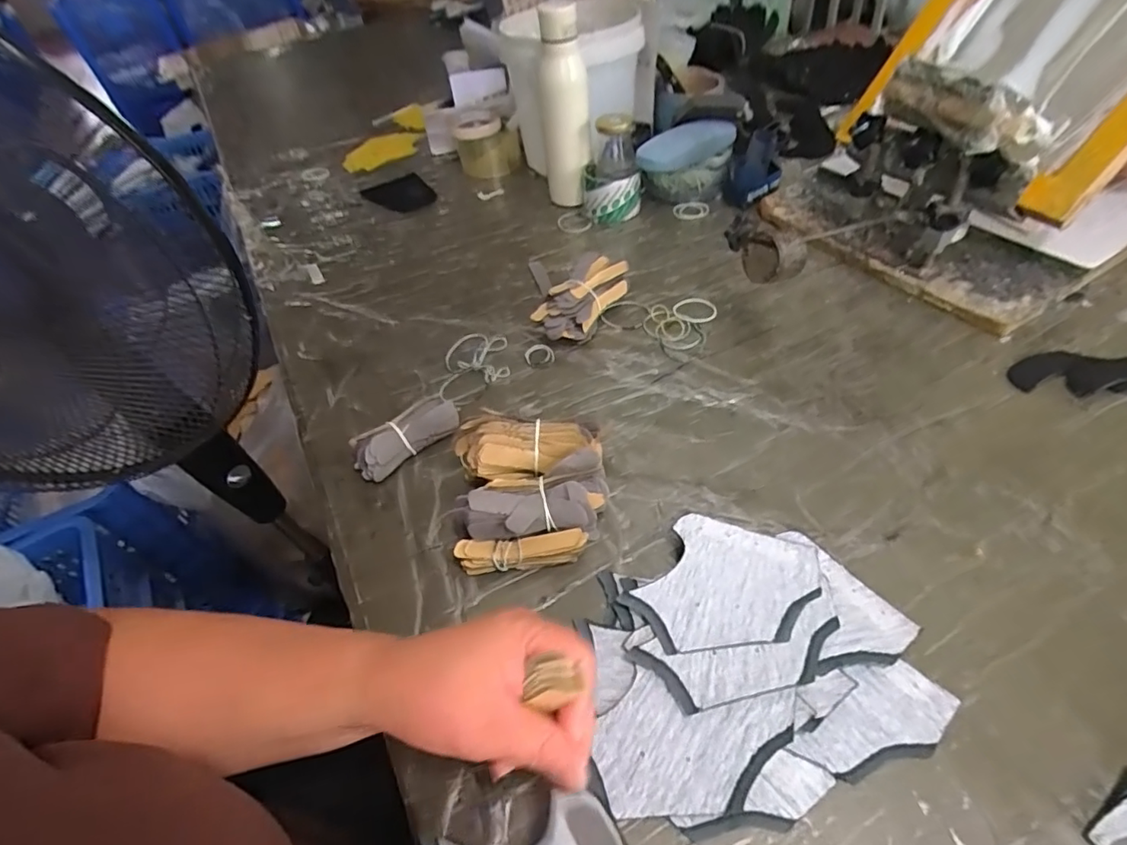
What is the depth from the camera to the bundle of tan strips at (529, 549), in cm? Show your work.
Edges: (453, 557), (587, 543)
Real size across the line of sight ~ 10.3 cm
Size in the image = sqrt((587 - 453)**2 + (557 - 543)**2) = 135 px
Focal length ~ 550 px
Depth = focal length * real size / size in the image = 550 * 10.3 / 135 = 42.0 cm
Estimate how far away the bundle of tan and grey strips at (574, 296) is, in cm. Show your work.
Edges: (622, 260), (552, 341)
Real size across the line of sight ~ 12.1 cm
Size in the image = sqrt((622 - 552)**2 + (341 - 260)**2) = 107 px
Depth = focal length * real size / size in the image = 550 * 12.1 / 107 = 62.2 cm
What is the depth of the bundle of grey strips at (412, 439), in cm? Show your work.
Edges: (355, 468), (453, 402)
Real size across the line of sight ~ 11.0 cm
Size in the image = sqrt((453 - 355)**2 + (468 - 402)**2) = 118 px
Depth = focal length * real size / size in the image = 550 * 11.0 / 118 = 51.3 cm
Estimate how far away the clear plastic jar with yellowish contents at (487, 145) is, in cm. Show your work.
Edges: (486, 111), (486, 179)
Real size across the line of sight ~ 11.4 cm
Size in the image = 179 - 111 = 68 px
Depth = focal length * real size / size in the image = 550 * 11.4 / 68 = 92.2 cm
